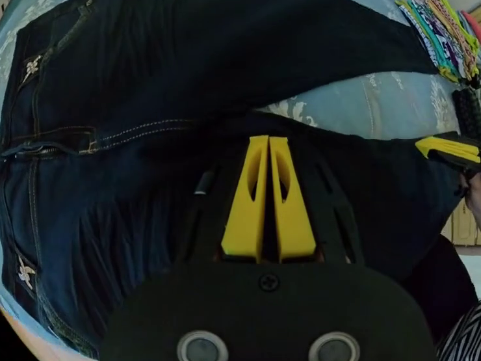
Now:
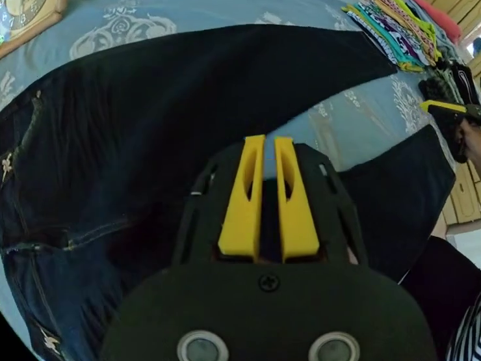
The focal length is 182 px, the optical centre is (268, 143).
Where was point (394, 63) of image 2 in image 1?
[435, 65]
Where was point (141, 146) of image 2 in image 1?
[204, 61]
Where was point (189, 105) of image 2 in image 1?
[258, 37]
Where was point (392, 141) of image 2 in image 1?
[425, 132]
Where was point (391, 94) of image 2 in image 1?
[429, 91]
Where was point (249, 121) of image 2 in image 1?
[311, 68]
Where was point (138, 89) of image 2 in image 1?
[207, 12]
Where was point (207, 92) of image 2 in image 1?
[276, 32]
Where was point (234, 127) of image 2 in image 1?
[298, 69]
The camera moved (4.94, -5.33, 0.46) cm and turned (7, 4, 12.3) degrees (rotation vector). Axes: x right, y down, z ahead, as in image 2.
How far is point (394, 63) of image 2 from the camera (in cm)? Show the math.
Same point in image 1: (435, 65)
Lens distortion: too large to triangulate
Depth: about 53.8 cm
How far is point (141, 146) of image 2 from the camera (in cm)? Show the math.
Same point in image 1: (204, 61)
Lens distortion: too large to triangulate
Depth: about 18.4 cm
